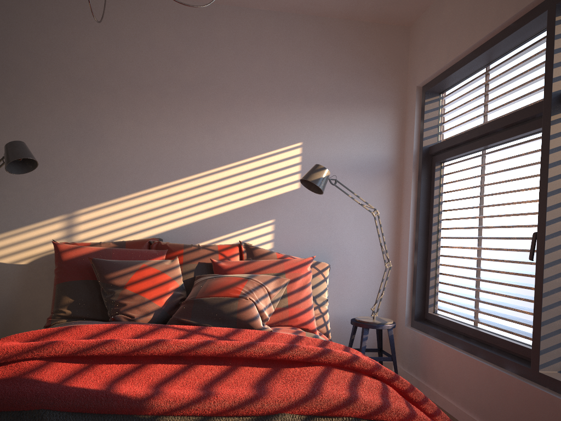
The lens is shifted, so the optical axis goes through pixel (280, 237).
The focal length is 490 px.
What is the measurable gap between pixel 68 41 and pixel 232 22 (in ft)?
4.16

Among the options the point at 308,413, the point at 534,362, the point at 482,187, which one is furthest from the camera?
the point at 482,187

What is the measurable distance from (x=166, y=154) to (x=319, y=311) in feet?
5.57

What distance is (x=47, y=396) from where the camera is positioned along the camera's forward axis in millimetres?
1603

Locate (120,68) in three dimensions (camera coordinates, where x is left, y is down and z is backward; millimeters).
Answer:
(1245, -1312, -3769)

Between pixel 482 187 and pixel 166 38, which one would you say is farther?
pixel 166 38

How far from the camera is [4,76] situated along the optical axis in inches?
144

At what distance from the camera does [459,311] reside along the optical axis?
341 cm

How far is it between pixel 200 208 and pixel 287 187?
722 millimetres

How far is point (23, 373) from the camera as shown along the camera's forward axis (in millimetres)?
1725

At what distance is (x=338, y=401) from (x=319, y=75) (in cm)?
296

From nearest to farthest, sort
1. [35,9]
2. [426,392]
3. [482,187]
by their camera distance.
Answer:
[482,187], [426,392], [35,9]

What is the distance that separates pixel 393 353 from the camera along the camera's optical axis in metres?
3.53

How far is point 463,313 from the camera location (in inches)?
132

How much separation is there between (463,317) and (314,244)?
1277 mm

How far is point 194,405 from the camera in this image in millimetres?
1663

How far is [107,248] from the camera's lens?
10.8 feet

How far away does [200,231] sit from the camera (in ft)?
12.7

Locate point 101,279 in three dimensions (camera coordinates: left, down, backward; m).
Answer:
(1.11, 0.26, -2.99)

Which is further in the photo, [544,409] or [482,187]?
[482,187]

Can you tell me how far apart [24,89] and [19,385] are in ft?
9.20

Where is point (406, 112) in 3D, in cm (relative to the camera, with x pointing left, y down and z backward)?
(-106, -105, -410)

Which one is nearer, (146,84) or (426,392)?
(426,392)
